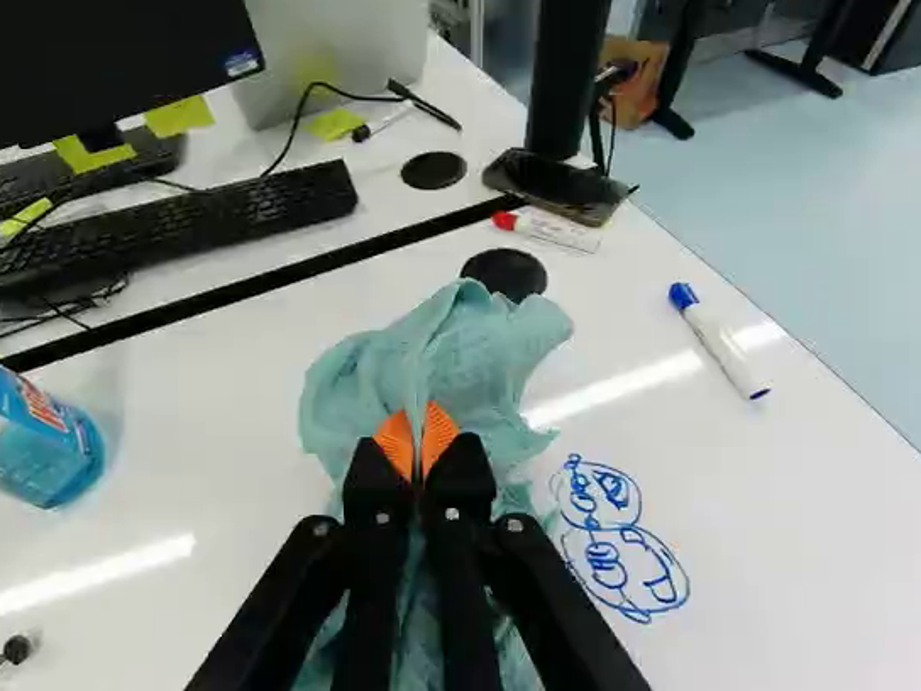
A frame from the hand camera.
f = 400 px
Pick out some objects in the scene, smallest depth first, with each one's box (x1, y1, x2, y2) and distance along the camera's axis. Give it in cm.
- blue whiteboard marker: [669, 283, 772, 401]; 34.3 cm
- red whiteboard marker: [493, 212, 601, 252]; 44.2 cm
- yellow sticky note: [52, 135, 137, 174]; 46.1 cm
- yellow sticky note: [144, 97, 215, 137]; 49.1 cm
- yellow sticky note: [306, 108, 366, 142]; 64.1 cm

